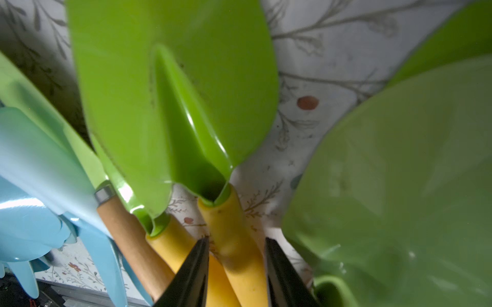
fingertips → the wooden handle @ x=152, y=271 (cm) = 5.2
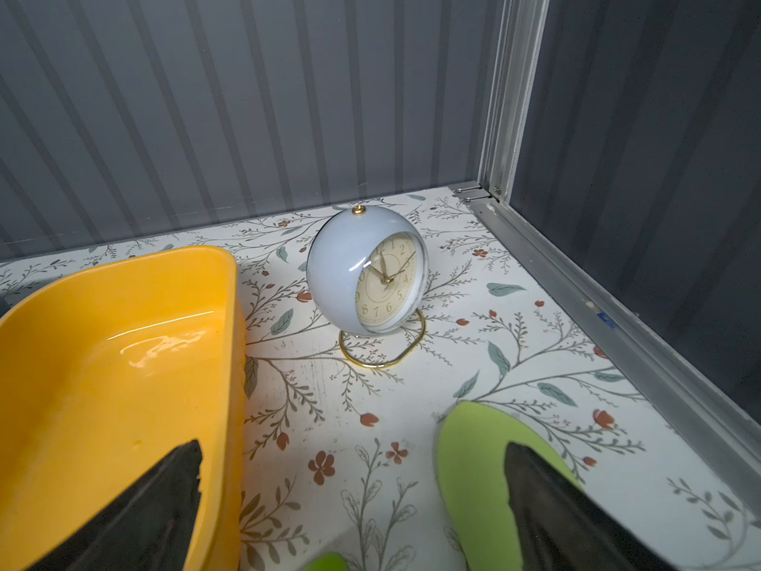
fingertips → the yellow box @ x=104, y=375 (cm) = 25.3
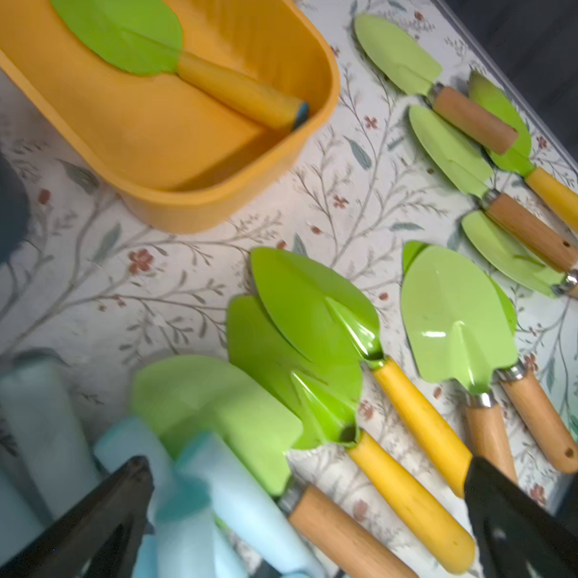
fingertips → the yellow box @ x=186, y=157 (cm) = 21.3
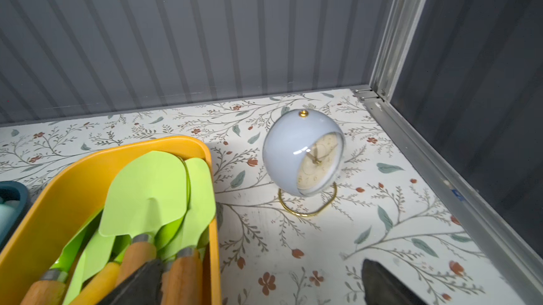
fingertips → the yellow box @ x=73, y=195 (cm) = 24.2
